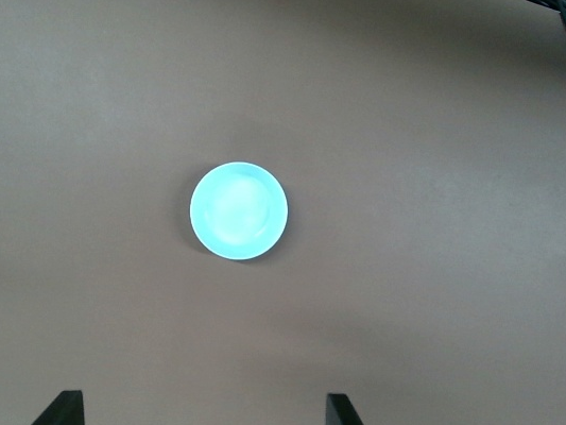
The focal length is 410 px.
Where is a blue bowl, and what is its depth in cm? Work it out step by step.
Location: (239, 203)
Endpoints: (204, 176), (273, 245)
Size in pixels = sqrt((273 - 204)^2 + (245 - 176)^2) = 98 px
Physical size: about 12.1 cm
Distance = focal length * physical size / size in pixels = 410 * 12.1 / 98 = 50.6 cm
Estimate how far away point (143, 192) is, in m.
0.54
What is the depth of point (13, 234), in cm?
54.8
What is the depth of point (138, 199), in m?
0.54
